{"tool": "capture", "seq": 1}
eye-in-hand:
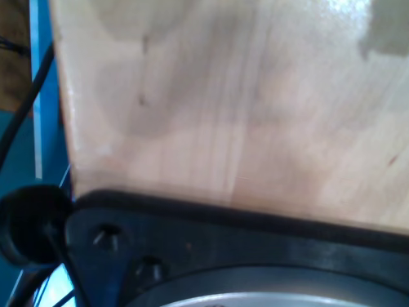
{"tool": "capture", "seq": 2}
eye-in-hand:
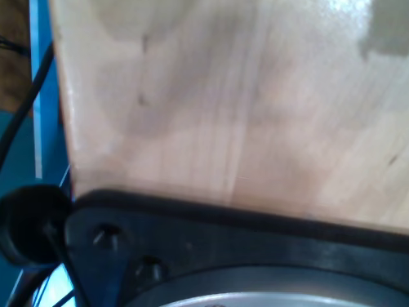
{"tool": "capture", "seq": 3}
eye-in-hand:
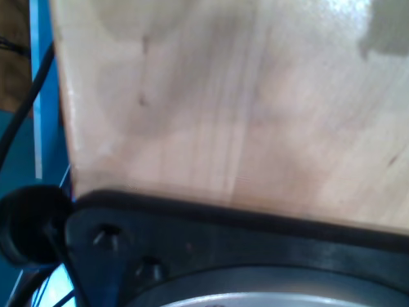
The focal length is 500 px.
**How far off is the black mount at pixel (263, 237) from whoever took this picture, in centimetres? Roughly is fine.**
13 cm

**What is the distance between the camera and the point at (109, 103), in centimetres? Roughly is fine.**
11 cm

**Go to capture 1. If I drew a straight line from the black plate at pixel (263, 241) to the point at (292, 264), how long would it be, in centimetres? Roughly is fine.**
1 cm

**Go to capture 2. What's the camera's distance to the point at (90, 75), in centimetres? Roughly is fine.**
11 cm

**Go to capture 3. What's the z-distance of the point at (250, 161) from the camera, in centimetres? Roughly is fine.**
12 cm

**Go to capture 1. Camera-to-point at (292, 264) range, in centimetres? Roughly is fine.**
13 cm

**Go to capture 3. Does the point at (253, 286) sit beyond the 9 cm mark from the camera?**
yes

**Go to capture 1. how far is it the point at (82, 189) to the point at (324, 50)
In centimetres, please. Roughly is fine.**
7 cm

